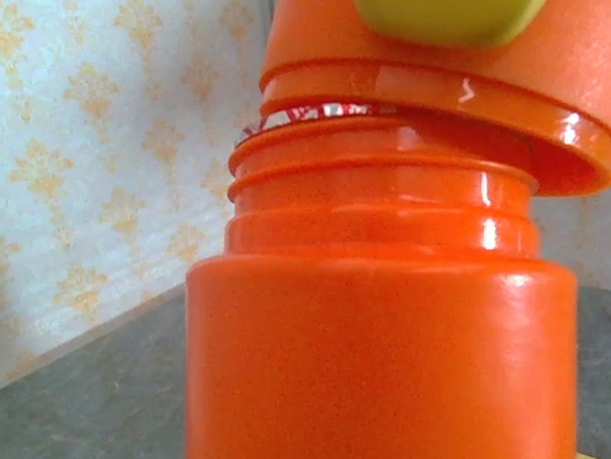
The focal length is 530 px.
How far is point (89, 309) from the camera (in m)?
0.56
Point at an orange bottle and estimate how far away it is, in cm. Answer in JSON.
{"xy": [383, 322], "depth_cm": 4.9}
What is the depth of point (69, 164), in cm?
52.0
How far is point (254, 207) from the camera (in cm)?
6.2
